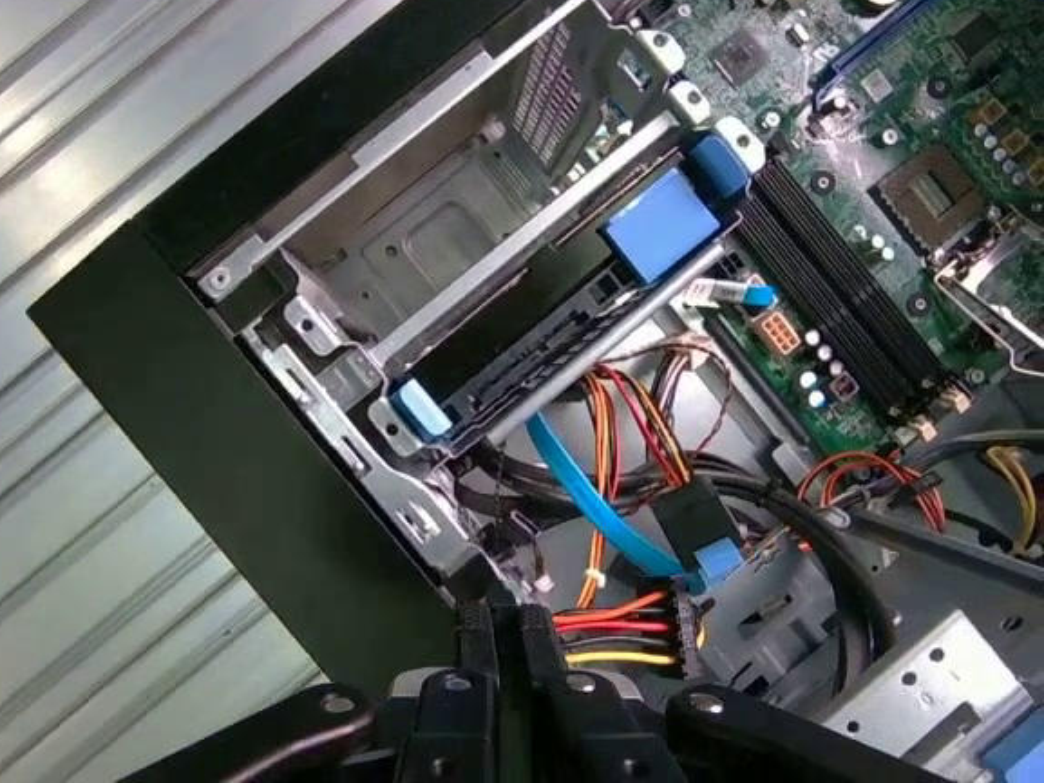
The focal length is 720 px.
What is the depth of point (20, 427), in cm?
34.3
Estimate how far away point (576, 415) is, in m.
0.346
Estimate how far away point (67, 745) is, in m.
0.341
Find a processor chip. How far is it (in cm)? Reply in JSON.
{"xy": [929, 194], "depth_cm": 33.8}
